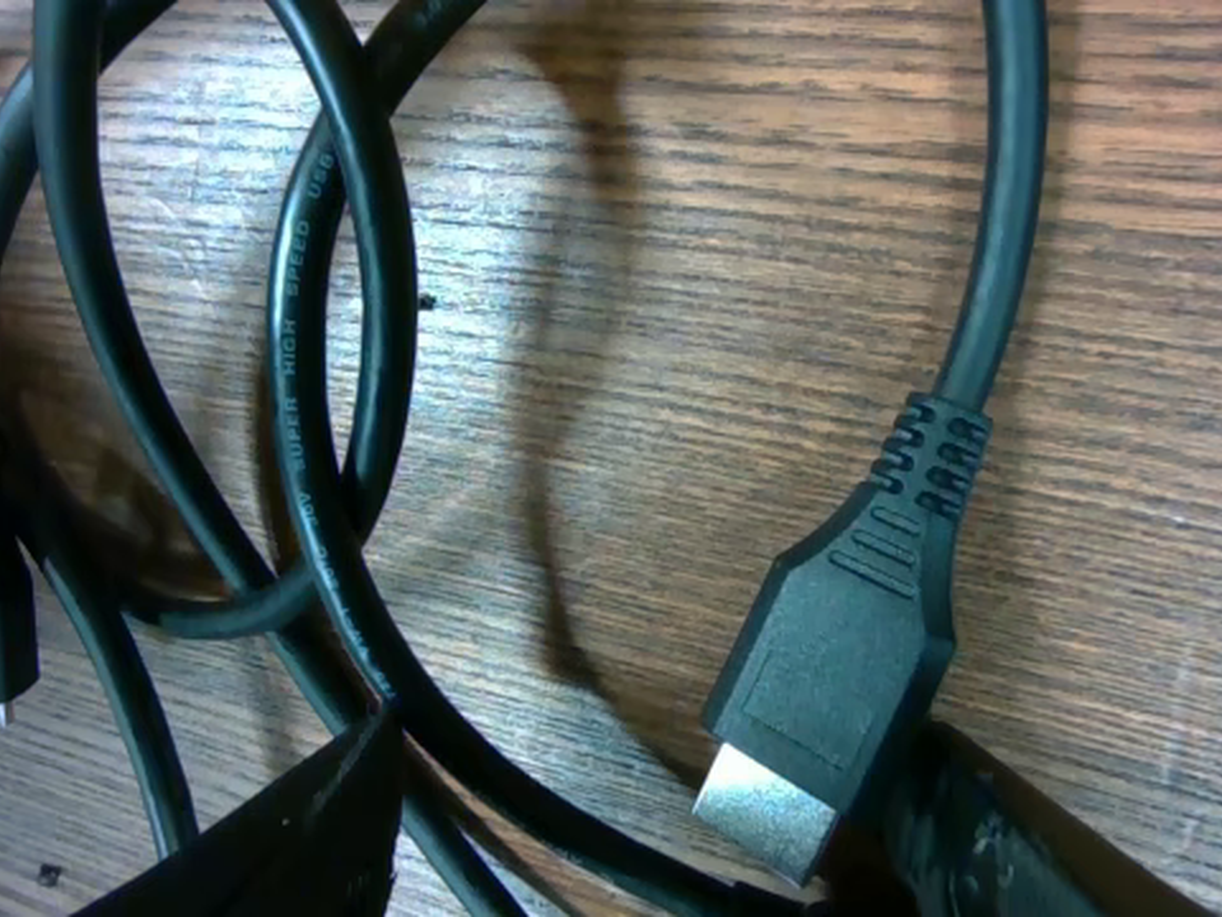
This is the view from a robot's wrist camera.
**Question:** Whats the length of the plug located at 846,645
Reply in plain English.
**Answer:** Approximately 5.3 centimetres.

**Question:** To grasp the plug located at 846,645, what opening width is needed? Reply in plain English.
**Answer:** Just about 2.0 centimetres.

